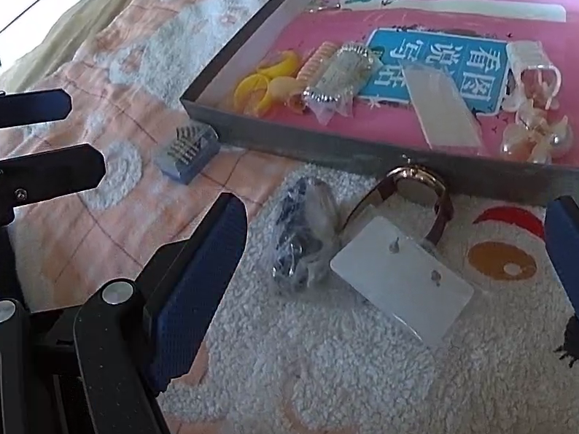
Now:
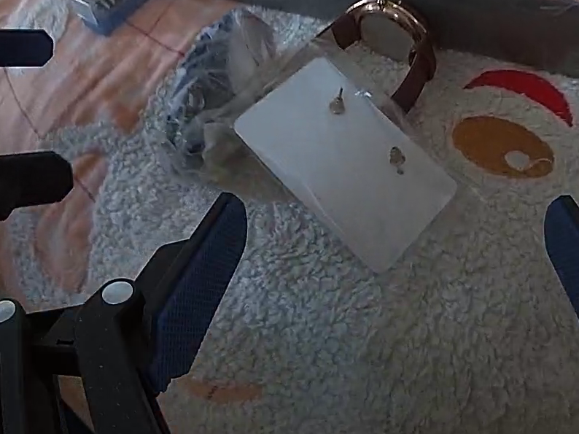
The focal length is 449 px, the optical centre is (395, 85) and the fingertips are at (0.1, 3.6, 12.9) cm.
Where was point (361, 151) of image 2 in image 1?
[413, 274]
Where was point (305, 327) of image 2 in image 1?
[386, 385]
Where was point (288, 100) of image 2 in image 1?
[362, 246]
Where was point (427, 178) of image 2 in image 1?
[455, 287]
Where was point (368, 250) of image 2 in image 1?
[423, 334]
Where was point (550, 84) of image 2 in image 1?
[532, 214]
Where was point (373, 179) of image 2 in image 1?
[422, 291]
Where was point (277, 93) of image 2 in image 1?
[354, 242]
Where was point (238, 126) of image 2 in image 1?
[332, 265]
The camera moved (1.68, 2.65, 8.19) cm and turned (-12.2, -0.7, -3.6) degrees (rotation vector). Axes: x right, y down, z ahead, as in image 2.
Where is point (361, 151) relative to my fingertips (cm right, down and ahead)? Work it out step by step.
In image 1: (413, 274)
Lens distortion: noticeable, but triangulation still works here
With the camera's turn undone = (413, 274) rotated by (12.2, 0.7, 3.6) degrees = (409, 170)
Parallax in x = 409 − 361 = 48 px
Pixels from centre = 409 − 395 = 14 px
Depth = (focal length × move right − pixels from centre × move ahead) ÷ parallax = (449 × 1.68 − 14 × 8.19) ÷ 48 = (754.32 − 114.66) ÷ 48 = 639.66 ÷ 48 = 13.3 cm
Right of the camera = (x − centre x) × depth ÷ focal length = (361 − 395) × 13.3 ÷ 449 = -1.0 cm
Down from the camera = (y − centre y) × depth ÷ focal length = (151 − 85) × 13.3 ÷ 449 = 2.0 cm
From the fingertips = (right, down, depth) − fingertips = (-1.0, 2.0, 13.3) − (0.1, 3.6, 12.9) = (-1.1, -1.6, 0.4) cm
Is that point where the fingertips would close? maybe
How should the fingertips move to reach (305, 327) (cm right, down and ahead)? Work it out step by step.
In image 1: (386, 385)
Lens distortion: noticeable, but triangulation still works here
With the camera's turn undone = (386, 385) rotated by (12.2, 0.7, 3.6) degrees = (378, 261)
Parallax in x = 378 − 305 = 73 px
Pixels from centre = 378 − 395 = -17 px
Depth = (focal length × move right − pixels from centre × move ahead) ÷ parallax = (449 × 1.68 − (-17) × 8.19) ÷ 73 = (754.32 − (-139.23)) ÷ 73 = 893.55 ÷ 73 = 12.2 cm
Right of the camera ≈ -2.8 cm
Down from the camera ≈ 7.5 cm
From the fingertips = (right, down, depth) − fingertips = (-2.8, 7.5, 12.2) − (0.1, 3.6, 12.9) = (-2.9, 3.9, -0.7) cm
Is that point where the fingertips would close? no
